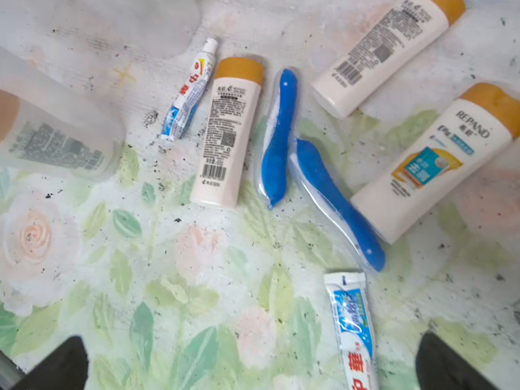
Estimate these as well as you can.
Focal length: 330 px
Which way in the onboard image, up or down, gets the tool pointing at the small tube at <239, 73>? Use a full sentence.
Aiming the end effector at the small tube at <239, 73> requires, in the camera image, a move up.
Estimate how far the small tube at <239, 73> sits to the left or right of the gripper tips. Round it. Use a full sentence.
Lining my fingers up with the small tube at <239, 73> takes a sideways move of 1 cm to the left.
